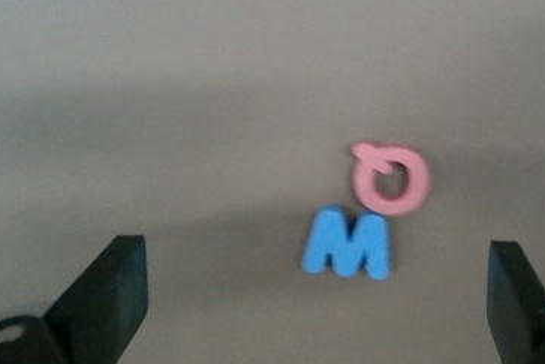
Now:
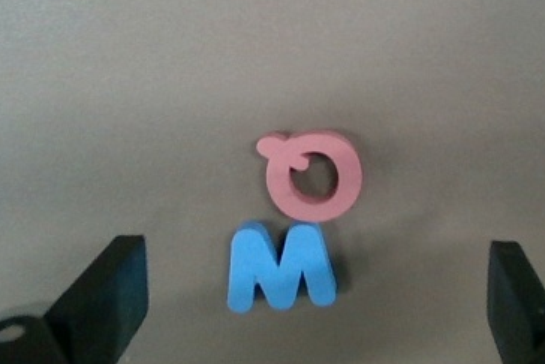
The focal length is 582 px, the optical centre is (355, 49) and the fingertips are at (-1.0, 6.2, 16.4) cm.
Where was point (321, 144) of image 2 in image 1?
[401, 156]
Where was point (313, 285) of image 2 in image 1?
[372, 262]
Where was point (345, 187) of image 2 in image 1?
[413, 193]
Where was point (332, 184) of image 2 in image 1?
[402, 188]
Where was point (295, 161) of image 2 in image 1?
[380, 165]
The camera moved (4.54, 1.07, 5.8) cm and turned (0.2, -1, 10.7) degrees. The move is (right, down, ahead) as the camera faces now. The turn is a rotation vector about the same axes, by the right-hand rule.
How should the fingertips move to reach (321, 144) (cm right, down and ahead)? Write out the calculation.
Match in image 1: (401, 156)
Lens distortion: small
Corrected for the turn = (401, 156) rotated by (-0.2, 1, -10.7) degrees = (431, 147)
Disparity in x = 431 - 321 = 110 px
Pixels from centre = 431 - 355 = 76 px
Depth = (focal length × move right - pixels from centre × move ahead) / disparity = (582 × 4.54 - 76 × 5.8) / 110 = (2642.28 - 440.8) / 110 = 2201.48 / 110 = 20.0 cm
Right of the camera = (x - centre x) × depth / focal length = (321 - 355) × 20.0 / 582 = -1.2 cm
Down from the camera = (y - centre y) × depth / focal length = (144 - 49) × 20.0 / 582 = 3.3 cm
From the fingertips = (right, down, depth) - fingertips = (-1.2, 3.3, 20.0) - (-1.0, 6.2, 16.4) = (-0.2, -2.9, 3.6) cm
Between the fingers? no
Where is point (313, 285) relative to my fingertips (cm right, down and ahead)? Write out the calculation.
Match in image 1: (372, 262)
Lens distortion: small
Corrected for the turn = (372, 262) rotated by (-0.2, 1, -10.7) degrees = (422, 257)
Disparity in x = 422 - 313 = 109 px
Pixels from centre = 422 - 355 = 67 px
Depth = (focal length × move right - pixels from centre × move ahead) / disparity = (582 × 4.54 - 67 × 5.8) / 109 = (2642.28 - 388.6) / 109 = 2253.68 / 109 = 20.7 cm
Right of the camera = (x - centre x) × depth / focal length = (313 - 355) × 20.7 / 582 = -1.5 cm
Down from the camera = (y - centre y) × depth / focal length = (285 - 49) × 20.7 / 582 = 8.4 cm
From the fingertips = (right, down, depth) - fingertips = (-1.5, 8.4, 20.7) - (-1.0, 6.2, 16.4) = (-0.5, 2.2, 4.3) cm
Between the fingers? no
